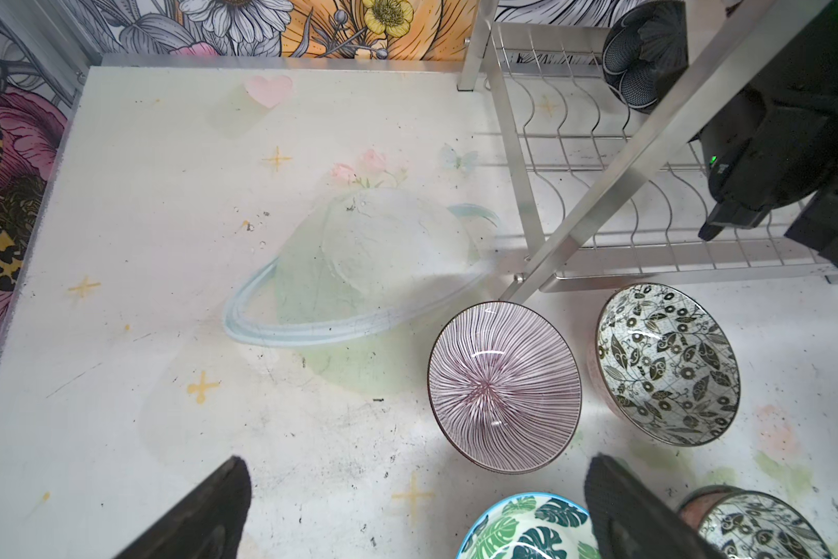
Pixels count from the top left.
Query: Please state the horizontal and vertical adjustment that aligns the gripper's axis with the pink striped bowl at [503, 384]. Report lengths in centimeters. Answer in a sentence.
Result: To line the gripper up with the pink striped bowl at [503, 384] in its own frame, it should move 7.3 cm to the right and 11.7 cm down.
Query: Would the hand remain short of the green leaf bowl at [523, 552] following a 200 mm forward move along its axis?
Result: no
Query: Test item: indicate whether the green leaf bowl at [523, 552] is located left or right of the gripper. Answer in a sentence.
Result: To bring the tool in line with the green leaf bowl at [523, 552], nudge it right.
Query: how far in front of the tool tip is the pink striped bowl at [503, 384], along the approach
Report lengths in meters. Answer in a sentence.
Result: The pink striped bowl at [503, 384] lies ahead of the gripper tips, along the gripper axis, by 0.164 m.
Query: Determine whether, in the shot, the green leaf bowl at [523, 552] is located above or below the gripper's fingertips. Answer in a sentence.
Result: In the shot, the green leaf bowl at [523, 552] is below the gripper's fingertips.
